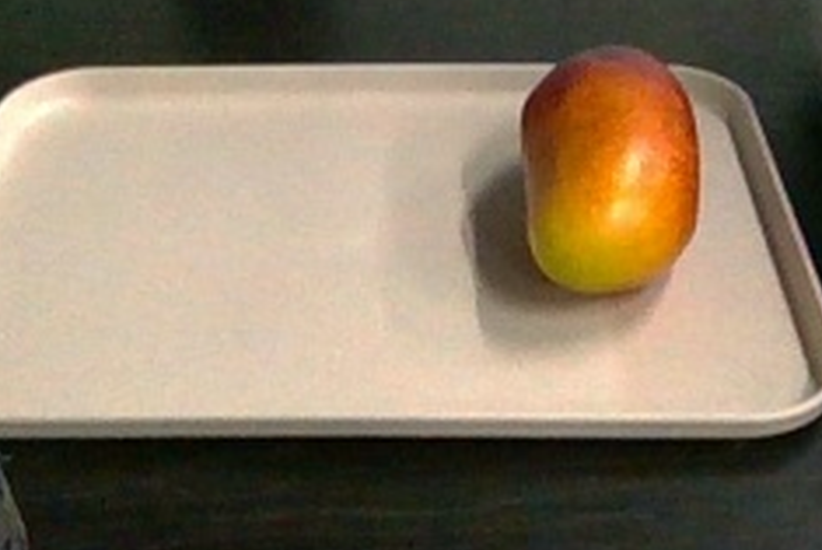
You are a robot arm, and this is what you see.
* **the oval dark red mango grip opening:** 2.2 in
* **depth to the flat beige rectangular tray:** 18.7 in
